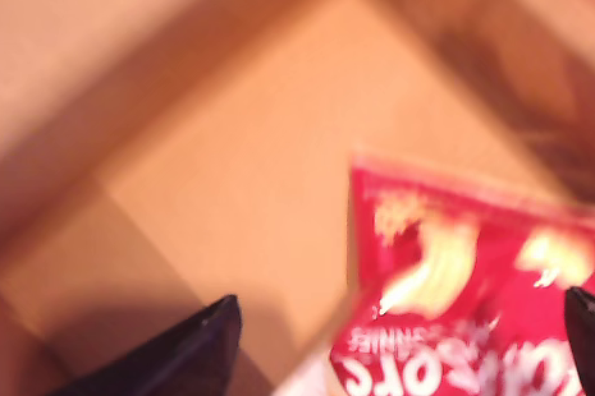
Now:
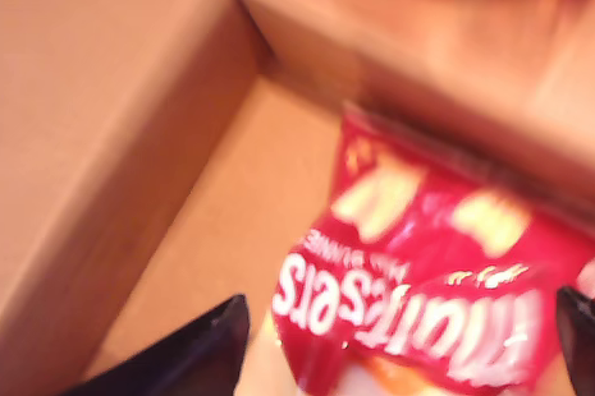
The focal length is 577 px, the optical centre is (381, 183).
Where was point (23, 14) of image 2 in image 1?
out of view
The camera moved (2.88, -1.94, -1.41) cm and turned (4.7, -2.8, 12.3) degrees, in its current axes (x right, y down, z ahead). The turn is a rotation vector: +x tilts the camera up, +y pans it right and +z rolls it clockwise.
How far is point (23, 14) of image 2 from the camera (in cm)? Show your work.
Same point in image 1: out of view, so can't triangulate
Depth by eye ≈ 20.2 cm
